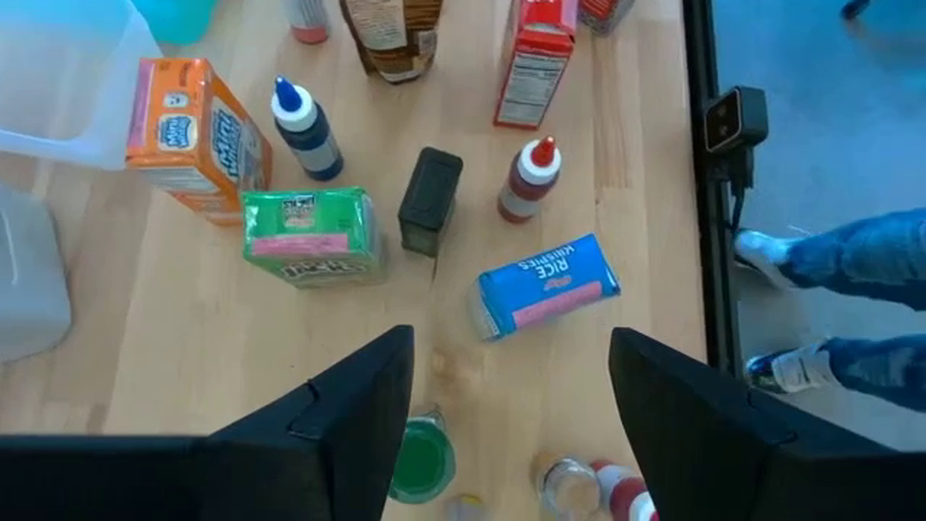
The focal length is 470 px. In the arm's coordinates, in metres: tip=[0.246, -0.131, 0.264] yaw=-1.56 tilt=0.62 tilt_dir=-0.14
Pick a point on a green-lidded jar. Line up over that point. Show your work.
Green-lidded jar: pixel (426, 462)
Where the gripper would land: (445, 377)
Error right in the picture ≈ -0.017 m
Error up in the picture ≈ -0.049 m
Picture right, in the arm's axes = (cos(yaw), sin(yaw)) = (cos(-1.56), sin(-1.56)) = (0.011, -1.000)
Picture up, in the arm's axes = (-sin(yaw), cos(yaw)) = (1.000, 0.011)
Move = error right × picture right + error up × picture up = -0.017 × (0.011, -1.000) + (-0.049) × (1.000, 0.011) = (-0.049, 0.016) m
New position = tip + move = (0.246, -0.131) + (-0.049, 0.016) = (0.197, -0.115) m
Length of the move = √((-0.049)² + 0.016²) = 0.052 m
Lined up before the move (within 0.02 m)? 0.052 ≥ 0.02, so no
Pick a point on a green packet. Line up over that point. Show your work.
Green packet: pixel (313, 240)
Where the gripper would land: (445, 377)
Error right in the picture ≈ -0.082 m
Error up in the picture ≈ 0.071 m
Picture right, in the arm's axes = (cos(yaw), sin(yaw)) = (cos(-1.56), sin(-1.56)) = (0.011, -1.000)
Picture up, in the arm's axes = (-sin(yaw), cos(yaw)) = (1.000, 0.011)
Move = error right × picture right + error up × picture up = -0.082 × (0.011, -1.000) + 0.071 × (1.000, 0.011) = (0.070, 0.083) m
New position = tip + move = (0.246, -0.131) + (0.070, 0.083) = (0.316, -0.048) m
Length of the move = √(0.070² + 0.083²) = 0.109 m
Lined up before the move (within 0.02 m)? 0.109 ≥ 0.02, so no
